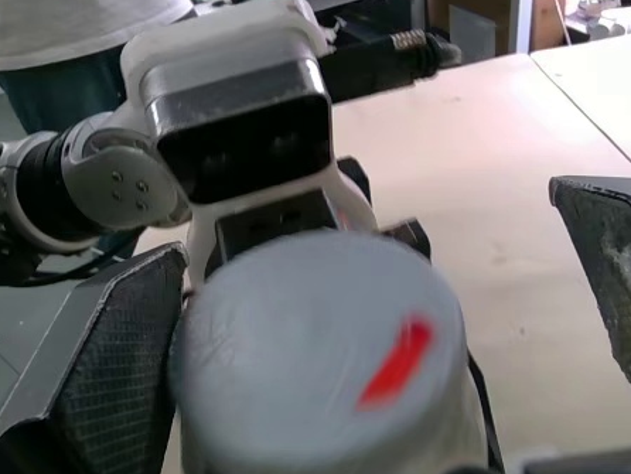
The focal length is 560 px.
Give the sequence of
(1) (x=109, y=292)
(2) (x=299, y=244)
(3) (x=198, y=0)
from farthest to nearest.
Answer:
(3) (x=198, y=0), (2) (x=299, y=244), (1) (x=109, y=292)

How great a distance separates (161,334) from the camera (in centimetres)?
8.8

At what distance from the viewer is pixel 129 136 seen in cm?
25.0

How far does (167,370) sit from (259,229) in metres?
0.060

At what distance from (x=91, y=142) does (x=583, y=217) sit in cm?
22.4

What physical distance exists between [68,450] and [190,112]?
0.255ft

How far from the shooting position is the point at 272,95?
12.1 cm

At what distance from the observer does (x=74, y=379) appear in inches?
2.54

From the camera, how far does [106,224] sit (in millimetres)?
280

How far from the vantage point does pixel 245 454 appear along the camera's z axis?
78mm

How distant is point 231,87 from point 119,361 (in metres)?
0.071

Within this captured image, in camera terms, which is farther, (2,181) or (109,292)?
(2,181)

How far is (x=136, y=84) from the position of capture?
13.6 cm

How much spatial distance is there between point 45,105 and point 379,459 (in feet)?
3.764

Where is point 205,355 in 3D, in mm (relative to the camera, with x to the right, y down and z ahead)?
(-17, 19, 89)

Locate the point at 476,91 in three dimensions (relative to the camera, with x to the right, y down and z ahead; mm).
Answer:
(169, -153, 573)

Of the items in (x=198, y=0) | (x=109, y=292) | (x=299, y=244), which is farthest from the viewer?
(x=198, y=0)

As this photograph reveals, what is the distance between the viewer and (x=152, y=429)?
80mm

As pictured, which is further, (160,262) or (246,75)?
(246,75)

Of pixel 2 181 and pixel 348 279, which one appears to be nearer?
pixel 348 279

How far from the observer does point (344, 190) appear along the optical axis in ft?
0.526

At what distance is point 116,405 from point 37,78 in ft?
3.681

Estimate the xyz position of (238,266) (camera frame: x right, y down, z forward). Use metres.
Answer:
(-0.014, 0.005, 0.102)
